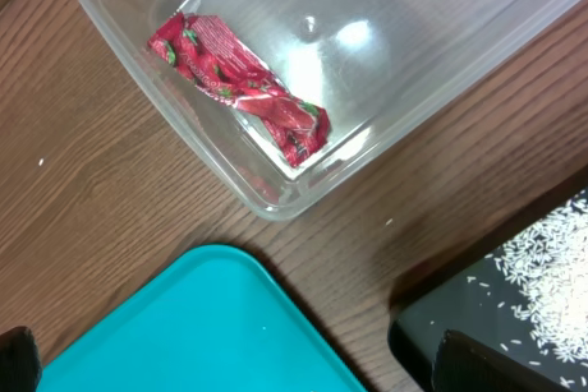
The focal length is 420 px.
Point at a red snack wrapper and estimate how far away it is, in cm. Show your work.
Position in the image: (196, 44)
Edge pixels: (169, 20), (321, 147)
Size in the image = sqrt((321 - 169)^2 + (147 - 20)^2) = 198 px
Actual size ≈ 13.3 cm
Distance from the camera = focal length * actual size / size in the image = 420 * 13.3 / 198 = 28.2 cm
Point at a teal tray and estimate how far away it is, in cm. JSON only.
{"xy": [207, 359], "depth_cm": 35.4}
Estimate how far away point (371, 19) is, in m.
0.289
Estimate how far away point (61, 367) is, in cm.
38.6
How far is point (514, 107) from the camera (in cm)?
27.9
